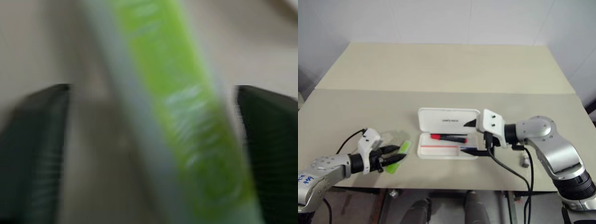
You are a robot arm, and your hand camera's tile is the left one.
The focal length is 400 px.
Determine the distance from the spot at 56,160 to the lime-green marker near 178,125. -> About 3 centimeters
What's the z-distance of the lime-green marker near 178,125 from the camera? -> About 9 centimeters
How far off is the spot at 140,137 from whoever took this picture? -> About 9 centimeters
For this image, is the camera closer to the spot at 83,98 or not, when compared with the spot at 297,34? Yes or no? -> Yes
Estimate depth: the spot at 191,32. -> About 10 centimeters
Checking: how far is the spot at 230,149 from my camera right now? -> About 10 centimeters
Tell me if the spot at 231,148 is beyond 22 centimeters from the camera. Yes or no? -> No
